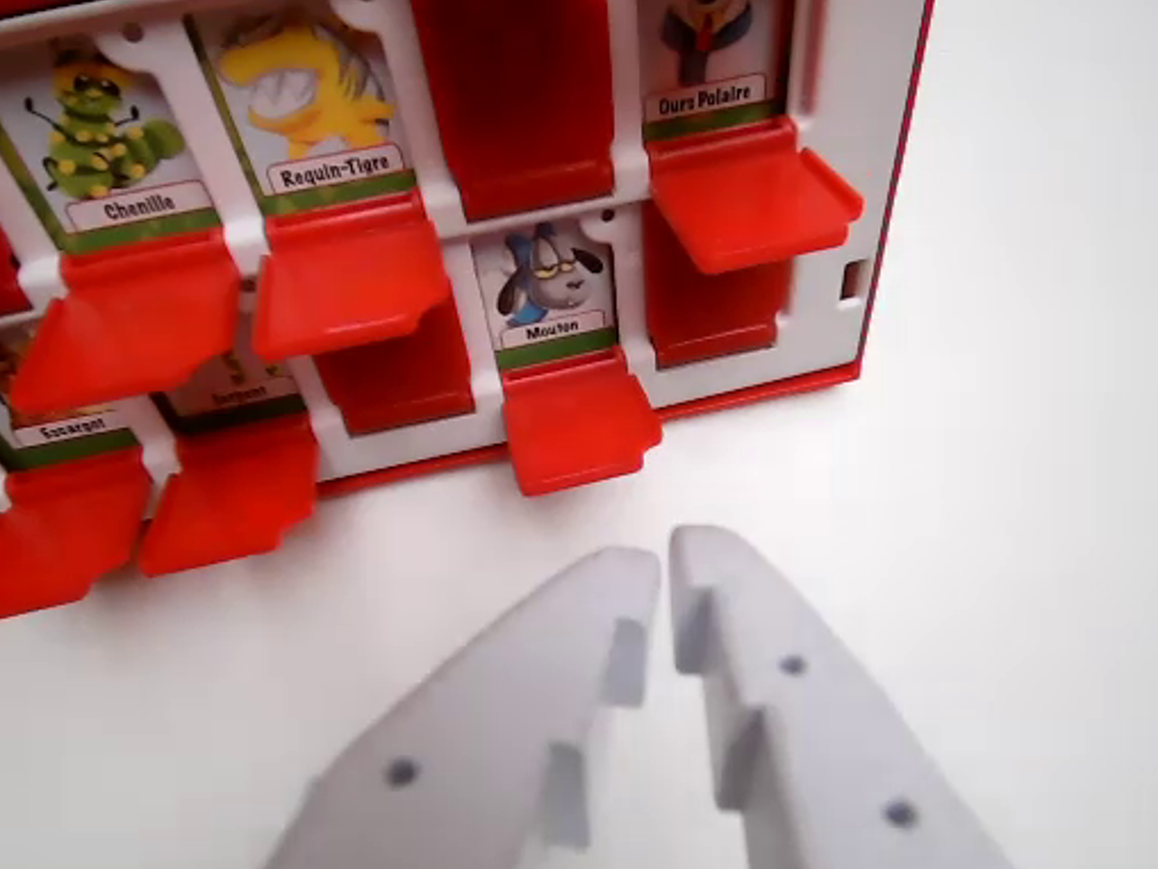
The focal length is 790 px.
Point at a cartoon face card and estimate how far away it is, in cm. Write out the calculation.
Pixel: (299, 80)
Edge pixels: (224, 120), (390, 81)
Apparent size = sqrt((390 - 224)^2 + (120 - 81)^2) = 171 px
Actual size: about 2.5 cm
Distance = focal length * actual size / apparent size = 790 * 2.5 / 171 = 11.5 cm
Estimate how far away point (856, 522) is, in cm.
17.8
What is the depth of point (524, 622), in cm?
8.3
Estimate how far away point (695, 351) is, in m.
0.158
